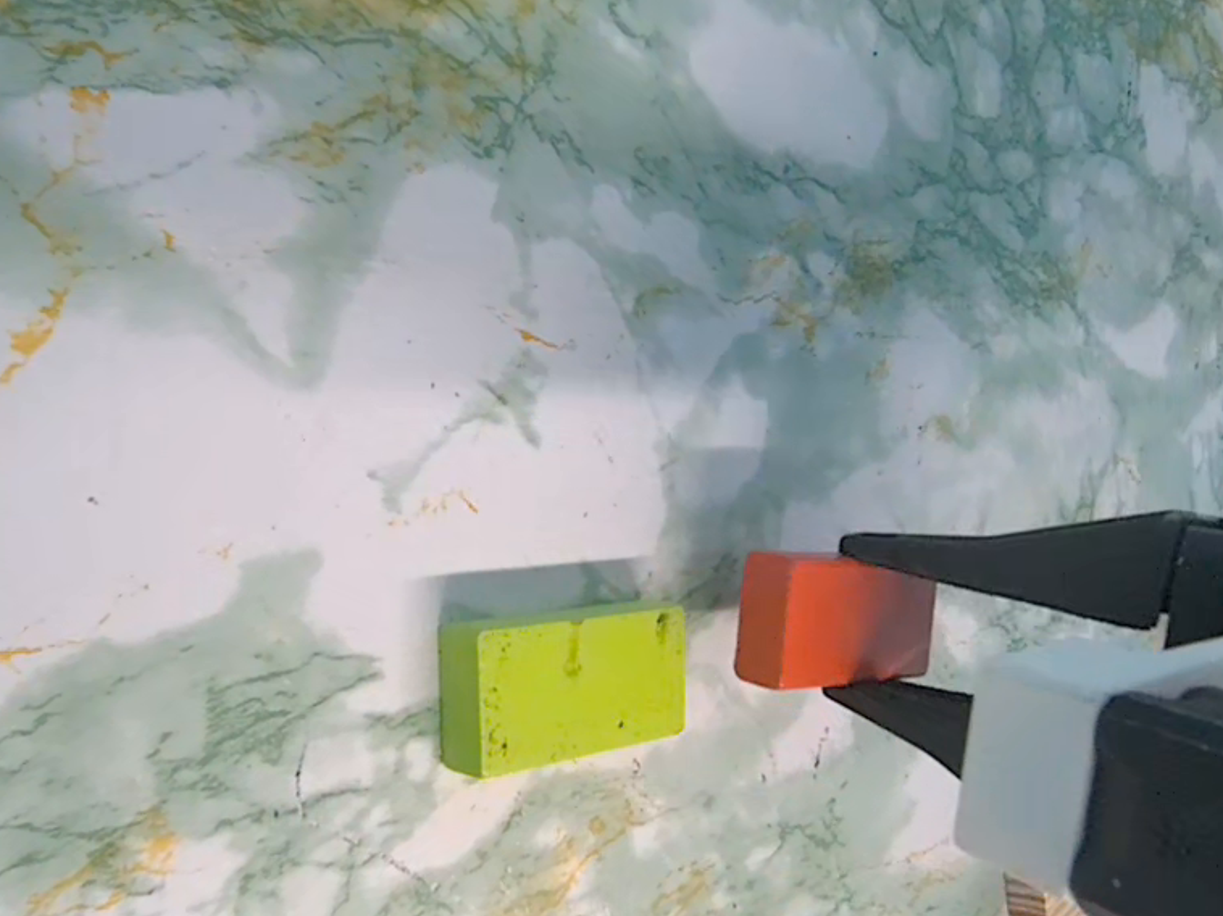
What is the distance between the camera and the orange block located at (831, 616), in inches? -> 10.1 in, roughly.
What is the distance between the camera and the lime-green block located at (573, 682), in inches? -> 9.4 in, roughly.
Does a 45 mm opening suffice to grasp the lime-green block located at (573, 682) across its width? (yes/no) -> Yes
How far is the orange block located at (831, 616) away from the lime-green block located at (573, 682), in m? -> Close to 0.066 m.
